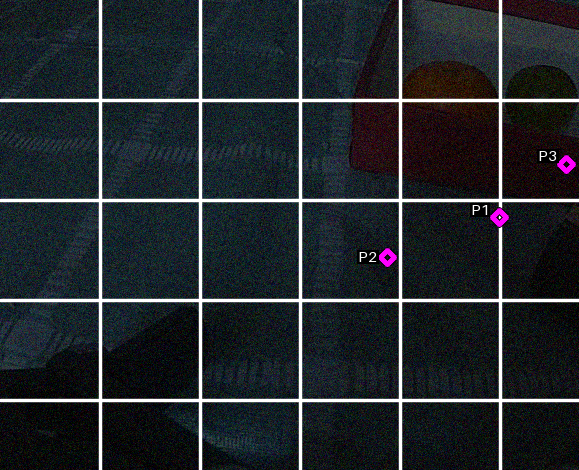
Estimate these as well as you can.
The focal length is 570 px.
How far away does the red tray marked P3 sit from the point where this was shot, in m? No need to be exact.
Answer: Somewhere near 0.20 m.
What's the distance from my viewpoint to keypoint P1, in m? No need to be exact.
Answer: It's roughly 0.21 m from the lens.
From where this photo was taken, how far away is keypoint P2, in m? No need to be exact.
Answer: It's 0.19 m away.
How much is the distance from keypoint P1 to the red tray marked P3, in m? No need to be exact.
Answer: Best guess: 0.03 m.
